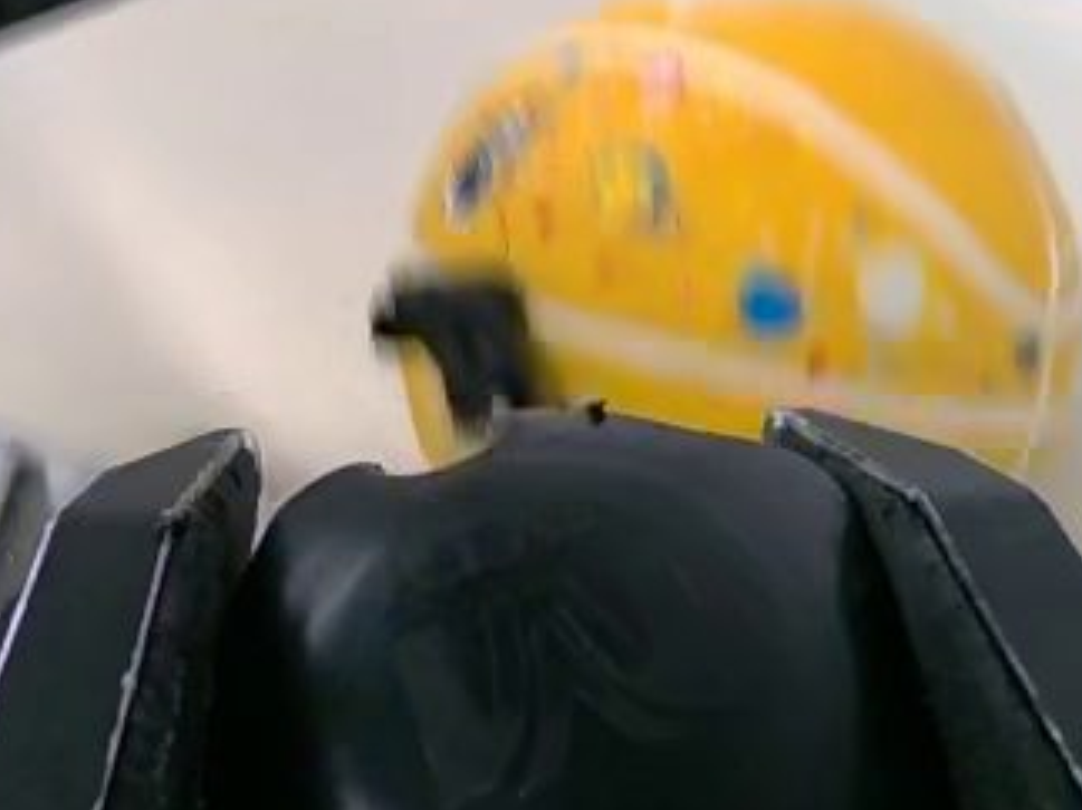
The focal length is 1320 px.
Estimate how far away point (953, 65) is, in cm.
30.0
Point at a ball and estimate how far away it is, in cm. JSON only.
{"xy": [755, 232], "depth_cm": 27.3}
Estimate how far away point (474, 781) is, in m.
0.067
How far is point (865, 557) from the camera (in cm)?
7.9
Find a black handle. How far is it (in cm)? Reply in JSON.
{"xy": [537, 764], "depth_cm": 6.7}
